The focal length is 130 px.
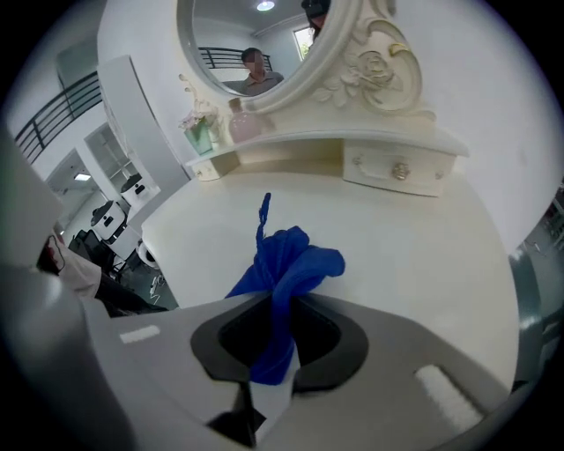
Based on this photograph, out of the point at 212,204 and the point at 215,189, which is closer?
the point at 212,204

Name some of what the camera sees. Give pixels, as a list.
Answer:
- desk [413, 265]

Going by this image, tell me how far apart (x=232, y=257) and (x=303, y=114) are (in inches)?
12.91

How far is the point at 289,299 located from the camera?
0.309 feet

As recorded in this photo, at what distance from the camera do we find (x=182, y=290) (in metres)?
0.151

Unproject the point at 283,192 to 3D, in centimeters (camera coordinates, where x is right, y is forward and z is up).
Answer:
(0.2, 24.5, 6.0)

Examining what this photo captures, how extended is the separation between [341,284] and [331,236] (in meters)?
0.059

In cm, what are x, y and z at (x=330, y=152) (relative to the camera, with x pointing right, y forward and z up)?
(11.7, 28.5, 17.2)

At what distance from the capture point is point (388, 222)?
0.142 m

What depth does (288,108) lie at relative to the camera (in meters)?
0.253

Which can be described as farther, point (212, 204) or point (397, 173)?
point (212, 204)

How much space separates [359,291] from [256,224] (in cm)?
16.3

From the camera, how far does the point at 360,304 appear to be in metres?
0.097

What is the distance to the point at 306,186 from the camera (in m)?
0.239

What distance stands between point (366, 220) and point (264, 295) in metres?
0.148

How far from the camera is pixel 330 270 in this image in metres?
0.095

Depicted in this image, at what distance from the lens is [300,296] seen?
94 mm

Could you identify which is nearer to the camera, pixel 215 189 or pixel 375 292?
pixel 375 292
